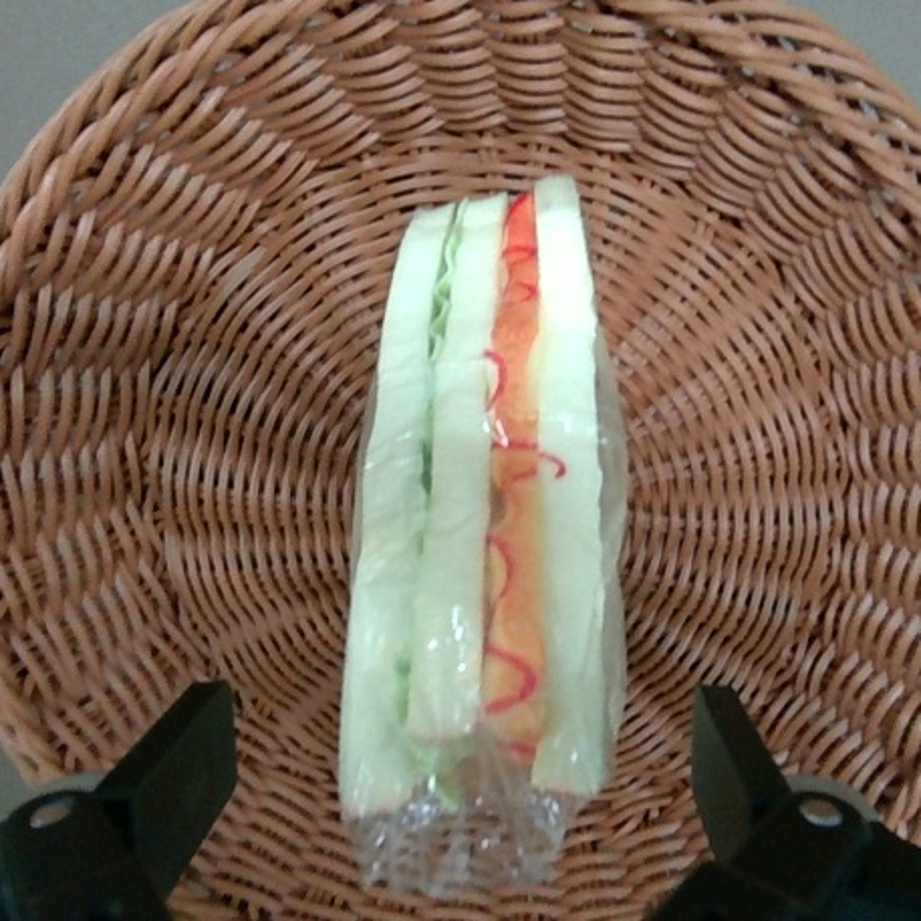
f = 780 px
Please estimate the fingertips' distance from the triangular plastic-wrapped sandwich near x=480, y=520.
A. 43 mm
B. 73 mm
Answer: A
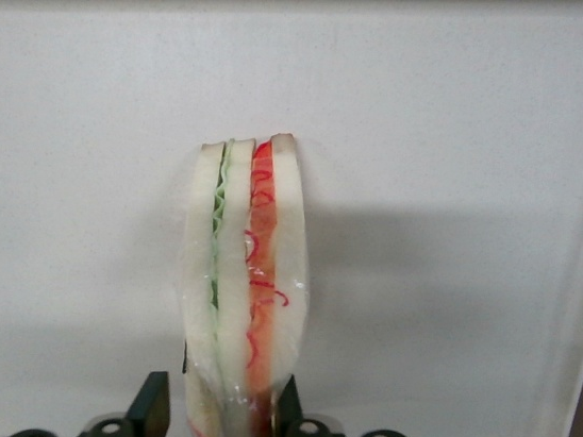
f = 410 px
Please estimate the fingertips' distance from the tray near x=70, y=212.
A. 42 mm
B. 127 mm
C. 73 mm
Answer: B
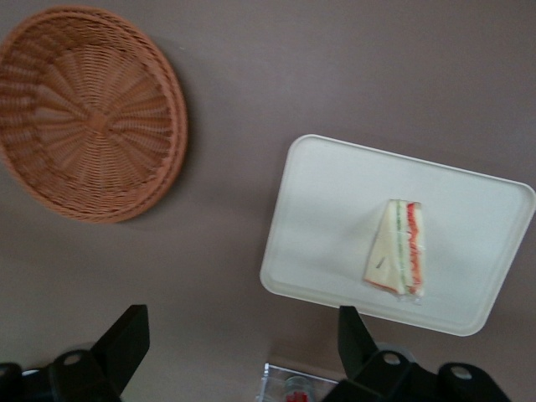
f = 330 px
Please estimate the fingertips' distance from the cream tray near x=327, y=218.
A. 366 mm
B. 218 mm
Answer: A
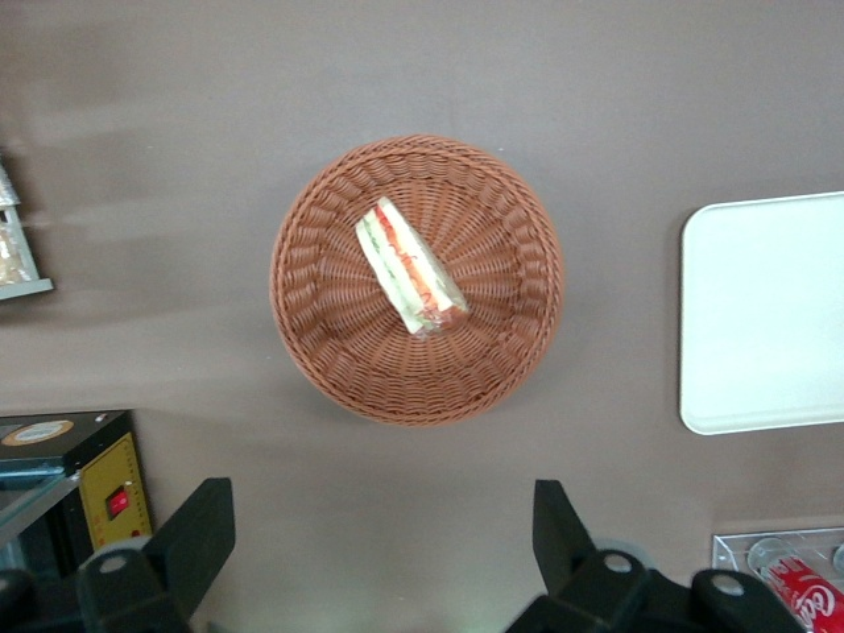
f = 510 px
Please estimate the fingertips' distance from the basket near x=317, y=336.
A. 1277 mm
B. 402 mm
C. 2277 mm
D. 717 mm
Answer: B
